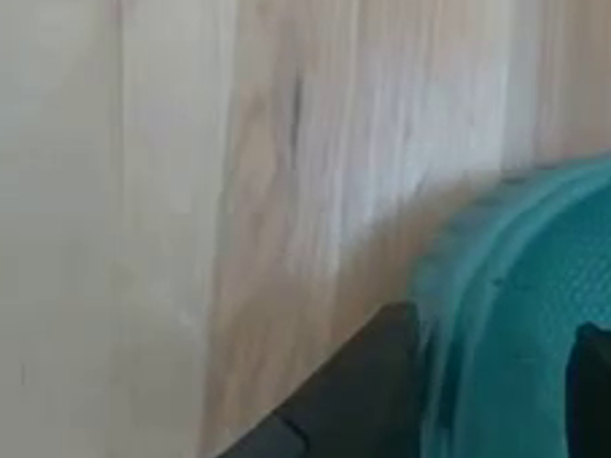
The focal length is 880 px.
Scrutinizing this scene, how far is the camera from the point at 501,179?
0.139 metres

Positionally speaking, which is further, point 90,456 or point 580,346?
point 90,456

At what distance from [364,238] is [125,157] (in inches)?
1.47

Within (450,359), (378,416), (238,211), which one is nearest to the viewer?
(378,416)

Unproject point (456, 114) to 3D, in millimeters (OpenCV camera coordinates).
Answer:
(24, -18, 137)

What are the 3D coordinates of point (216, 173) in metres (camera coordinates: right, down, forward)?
(-0.013, -0.008, 0.132)

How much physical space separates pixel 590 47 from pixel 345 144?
45 millimetres

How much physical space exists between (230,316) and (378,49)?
0.046 metres

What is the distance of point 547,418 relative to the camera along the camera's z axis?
124 mm

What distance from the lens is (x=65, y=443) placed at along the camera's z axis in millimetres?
130

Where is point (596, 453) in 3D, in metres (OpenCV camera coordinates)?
(0.030, 0.023, 0.089)

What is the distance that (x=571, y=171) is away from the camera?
0.126 metres

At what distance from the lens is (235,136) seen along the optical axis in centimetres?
13.3

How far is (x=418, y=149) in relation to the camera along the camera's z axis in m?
0.136

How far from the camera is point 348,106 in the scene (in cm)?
13.5

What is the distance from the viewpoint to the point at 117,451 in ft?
0.429

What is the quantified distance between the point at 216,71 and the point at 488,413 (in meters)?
0.063

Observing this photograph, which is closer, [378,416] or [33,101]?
[378,416]

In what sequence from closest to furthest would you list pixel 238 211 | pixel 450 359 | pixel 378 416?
pixel 378 416
pixel 450 359
pixel 238 211

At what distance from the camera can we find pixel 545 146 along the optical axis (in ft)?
0.458

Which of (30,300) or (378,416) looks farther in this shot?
(30,300)

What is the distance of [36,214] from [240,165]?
0.096ft
